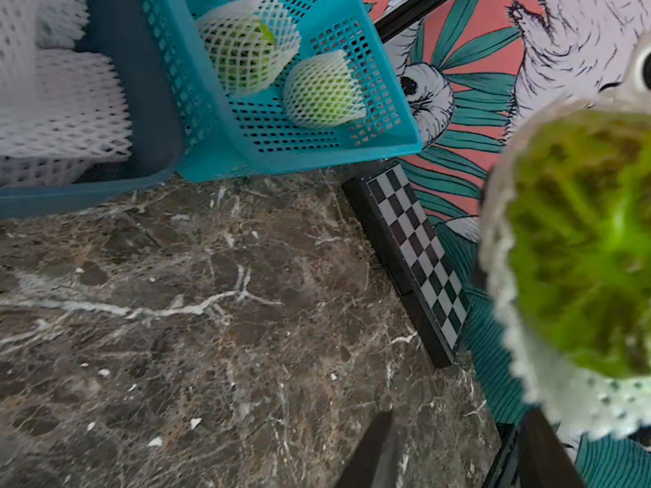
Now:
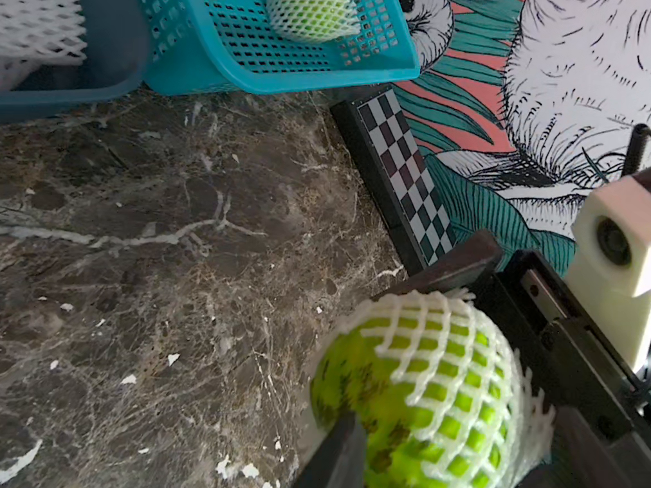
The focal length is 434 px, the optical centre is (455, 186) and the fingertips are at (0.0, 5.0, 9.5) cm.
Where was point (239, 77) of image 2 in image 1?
[258, 161]
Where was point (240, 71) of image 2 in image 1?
[259, 157]
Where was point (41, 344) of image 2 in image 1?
[81, 407]
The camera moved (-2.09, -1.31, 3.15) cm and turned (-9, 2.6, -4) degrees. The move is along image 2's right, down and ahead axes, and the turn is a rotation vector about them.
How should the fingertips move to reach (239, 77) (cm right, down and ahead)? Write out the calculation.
Match in image 1: (258, 161)
Lens distortion: small
Without the rotation = (258, 161) rotated by (9, -2.6, 4) degrees = (233, 75)
Parallax in x = 233 - 239 = -6 px, too small to triangulate
Depth by eye ≈ 27.3 cm
Right of the camera ≈ -13.6 cm
Down from the camera ≈ -6.4 cm
Offset = (right, down, depth) - fingertips = (-13.6, -6.4, 27.3) - (0.0, 5.0, 9.5) = (-13.6, -11.4, 17.8) cm
Is that point where the fingertips would close? no
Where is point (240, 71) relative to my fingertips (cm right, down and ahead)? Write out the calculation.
Match in image 1: (259, 157)
Lens distortion: small
Without the rotation = (259, 157) rotated by (9, -2.6, 4) degrees = (234, 71)
Parallax in x = 234 - 240 = -6 px, too small to triangulate
Depth by eye ≈ 27.4 cm
Right of the camera ≈ -13.6 cm
Down from the camera ≈ -6.8 cm
Offset = (right, down, depth) - fingertips = (-13.6, -6.8, 27.4) - (0.0, 5.0, 9.5) = (-13.6, -11.8, 17.9) cm
Is that point where the fingertips would close? no
